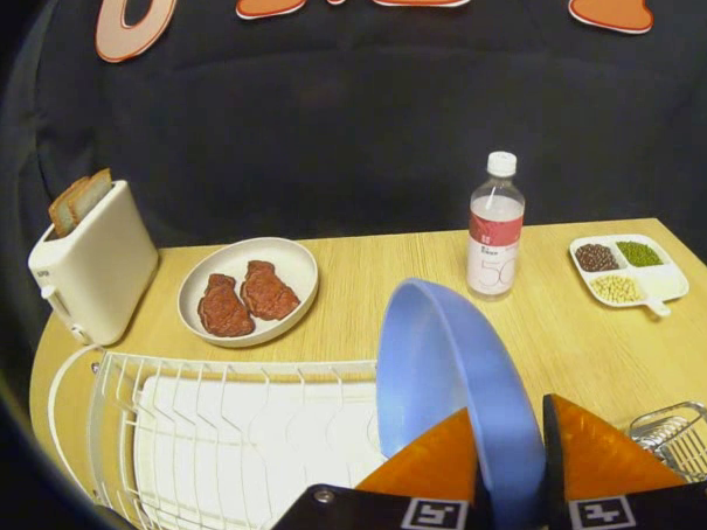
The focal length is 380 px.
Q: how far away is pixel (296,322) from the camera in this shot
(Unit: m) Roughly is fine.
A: 0.42 metres
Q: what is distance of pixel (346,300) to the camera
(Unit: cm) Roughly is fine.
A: 46 centimetres
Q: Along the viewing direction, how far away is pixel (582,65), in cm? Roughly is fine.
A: 42 centimetres
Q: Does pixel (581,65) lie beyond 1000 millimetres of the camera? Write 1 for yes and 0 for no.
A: 0
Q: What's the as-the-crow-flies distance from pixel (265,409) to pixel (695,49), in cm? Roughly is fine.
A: 84 centimetres
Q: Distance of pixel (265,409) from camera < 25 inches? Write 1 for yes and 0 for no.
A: 1
